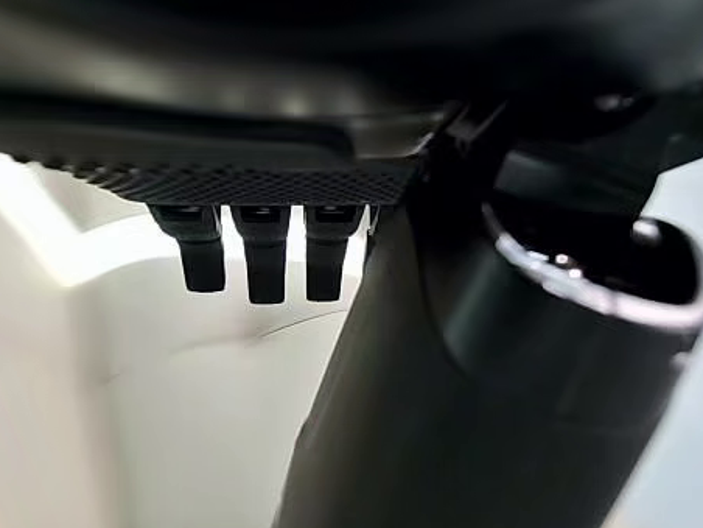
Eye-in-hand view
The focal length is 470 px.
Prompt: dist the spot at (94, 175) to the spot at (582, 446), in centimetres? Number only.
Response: 8.5

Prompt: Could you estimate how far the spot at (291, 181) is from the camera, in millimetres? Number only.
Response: 81

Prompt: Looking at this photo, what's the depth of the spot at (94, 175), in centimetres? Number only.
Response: 7.3

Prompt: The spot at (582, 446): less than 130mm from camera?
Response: Yes.

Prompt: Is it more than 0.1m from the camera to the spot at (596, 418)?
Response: No.

